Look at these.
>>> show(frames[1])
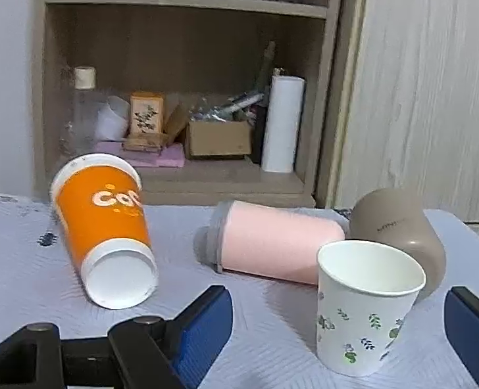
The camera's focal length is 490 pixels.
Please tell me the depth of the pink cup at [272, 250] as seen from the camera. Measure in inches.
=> around 16 inches
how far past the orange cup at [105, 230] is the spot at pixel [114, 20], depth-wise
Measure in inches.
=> around 23 inches
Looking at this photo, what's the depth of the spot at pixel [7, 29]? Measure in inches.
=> around 38 inches
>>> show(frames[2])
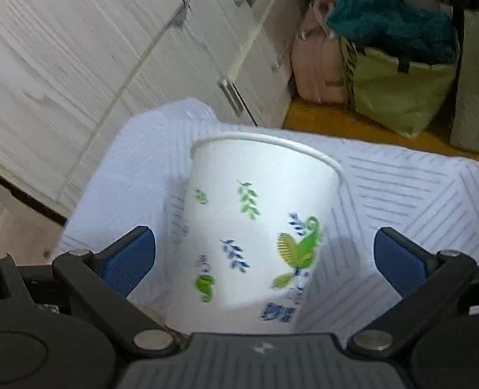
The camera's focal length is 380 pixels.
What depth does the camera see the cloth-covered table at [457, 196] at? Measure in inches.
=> around 6 inches
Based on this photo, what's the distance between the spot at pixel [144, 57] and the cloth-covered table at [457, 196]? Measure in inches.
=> around 19 inches
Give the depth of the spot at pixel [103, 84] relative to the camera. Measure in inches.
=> around 19 inches
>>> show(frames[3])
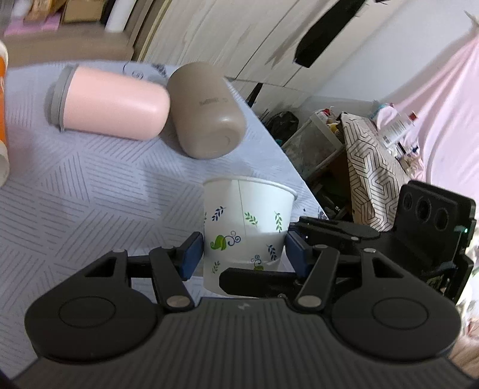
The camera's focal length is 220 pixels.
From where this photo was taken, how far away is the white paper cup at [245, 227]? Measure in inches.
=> around 5 inches
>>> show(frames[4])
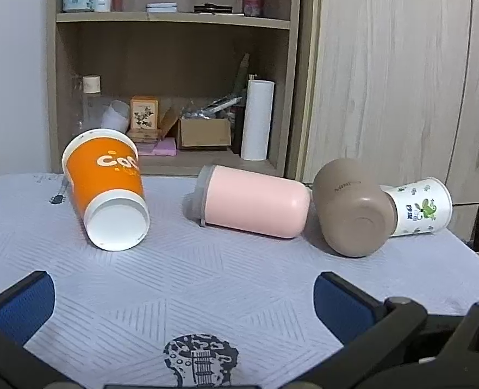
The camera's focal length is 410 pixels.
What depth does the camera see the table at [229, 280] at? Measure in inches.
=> around 14 inches
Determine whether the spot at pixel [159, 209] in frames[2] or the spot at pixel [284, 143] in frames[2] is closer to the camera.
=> the spot at pixel [284, 143] in frames[2]
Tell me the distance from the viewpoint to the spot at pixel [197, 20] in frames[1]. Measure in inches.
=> around 38 inches
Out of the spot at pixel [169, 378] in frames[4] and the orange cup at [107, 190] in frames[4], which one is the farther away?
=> the orange cup at [107, 190] in frames[4]
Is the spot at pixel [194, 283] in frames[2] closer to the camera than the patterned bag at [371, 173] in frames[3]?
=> yes
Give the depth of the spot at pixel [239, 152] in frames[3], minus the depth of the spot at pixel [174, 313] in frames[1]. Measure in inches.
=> -3 inches
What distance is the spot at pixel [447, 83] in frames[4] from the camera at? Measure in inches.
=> around 31 inches
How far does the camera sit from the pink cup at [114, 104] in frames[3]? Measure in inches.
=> around 6 inches
